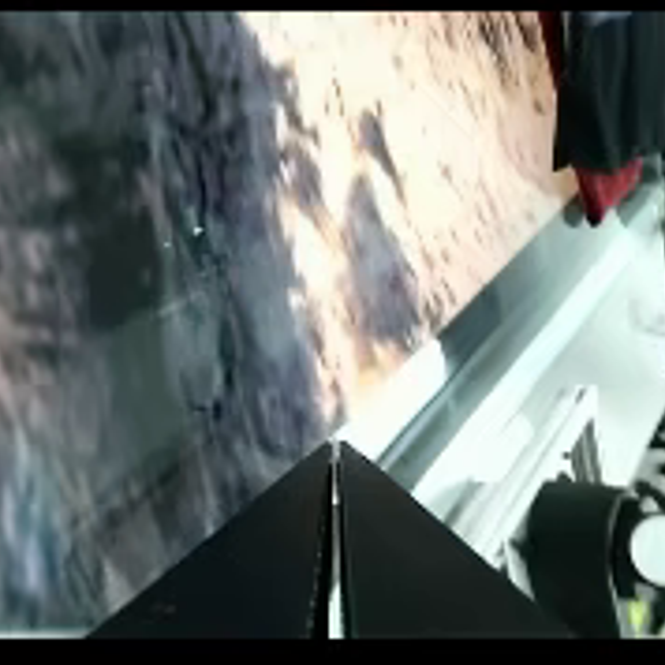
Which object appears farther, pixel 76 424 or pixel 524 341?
pixel 524 341

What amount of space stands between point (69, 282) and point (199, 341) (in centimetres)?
9.2

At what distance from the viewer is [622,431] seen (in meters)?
1.038

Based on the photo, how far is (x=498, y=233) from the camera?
30.35 inches

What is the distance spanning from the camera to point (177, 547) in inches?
18.50

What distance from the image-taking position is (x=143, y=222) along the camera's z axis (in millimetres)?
440

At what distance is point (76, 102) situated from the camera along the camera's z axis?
40.5cm

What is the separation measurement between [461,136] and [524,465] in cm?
29.7

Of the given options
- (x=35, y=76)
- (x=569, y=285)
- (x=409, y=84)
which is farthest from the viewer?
(x=569, y=285)

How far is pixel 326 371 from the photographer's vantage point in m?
0.571

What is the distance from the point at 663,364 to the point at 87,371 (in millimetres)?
933

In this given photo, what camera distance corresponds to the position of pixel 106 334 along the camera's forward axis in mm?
424

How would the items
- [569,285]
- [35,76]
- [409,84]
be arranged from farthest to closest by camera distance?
[569,285]
[409,84]
[35,76]

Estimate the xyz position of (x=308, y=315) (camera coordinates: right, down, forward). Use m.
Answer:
(-0.015, -0.010, 0.552)

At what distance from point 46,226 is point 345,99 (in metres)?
0.250

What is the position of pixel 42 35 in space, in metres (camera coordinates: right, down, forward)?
(-0.125, -0.128, 0.388)

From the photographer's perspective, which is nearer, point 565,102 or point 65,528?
point 65,528

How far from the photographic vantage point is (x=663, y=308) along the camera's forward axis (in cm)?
116.9

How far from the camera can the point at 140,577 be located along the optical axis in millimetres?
449

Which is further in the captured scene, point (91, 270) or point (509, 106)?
point (509, 106)

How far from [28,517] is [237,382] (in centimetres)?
14.7

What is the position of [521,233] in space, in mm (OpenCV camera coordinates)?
(170, -89, 808)

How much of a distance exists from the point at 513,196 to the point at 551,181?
84mm
